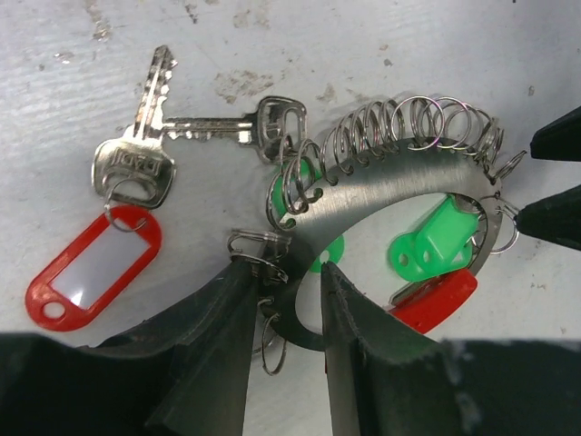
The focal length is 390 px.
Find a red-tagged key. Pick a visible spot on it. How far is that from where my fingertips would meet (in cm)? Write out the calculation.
Where the fingertips would meet: pixel (285, 267), depth: about 14.9 cm
Red-tagged key: pixel (102, 261), depth: about 12.9 cm
Forward = object depth - fingertip depth = 12.9 - 14.9 = -2.0 cm
Right of the fingertips: about -6.0 cm
Down from the fingertips: about -0.4 cm
Distance = sqrt(forward^2 + right^2 + down^2) = sqrt((-2.0)^2 + (-6.0)^2 + (-0.4)^2) = 6.3 cm
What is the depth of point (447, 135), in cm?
18.5
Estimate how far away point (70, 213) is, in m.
0.124
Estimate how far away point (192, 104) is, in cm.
13.5
